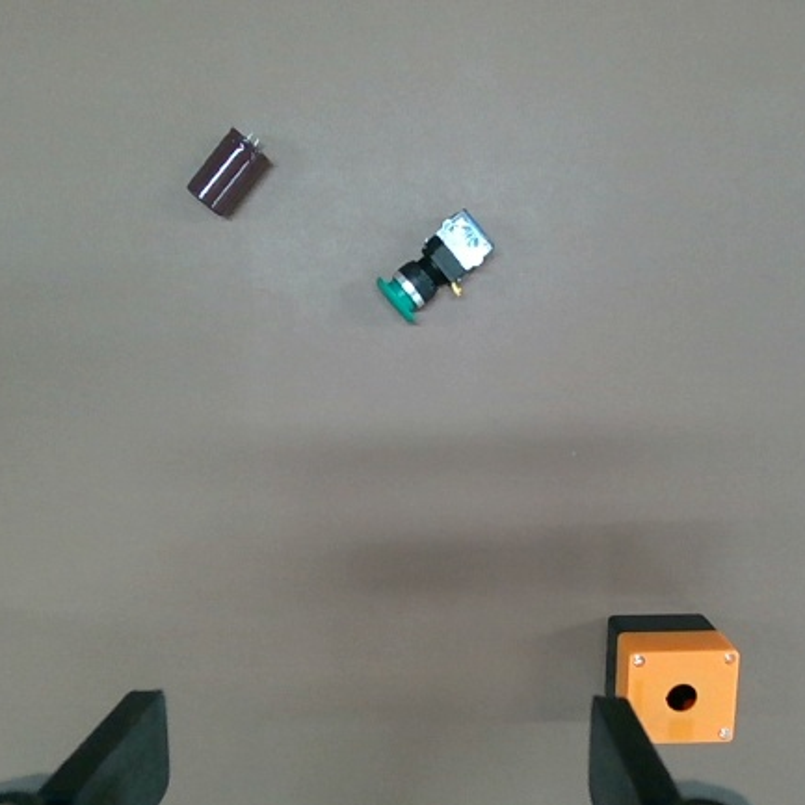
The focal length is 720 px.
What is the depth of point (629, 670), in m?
0.50
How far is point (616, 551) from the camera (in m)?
0.55
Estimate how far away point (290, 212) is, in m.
0.50
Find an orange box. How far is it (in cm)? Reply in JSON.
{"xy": [670, 660], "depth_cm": 50.0}
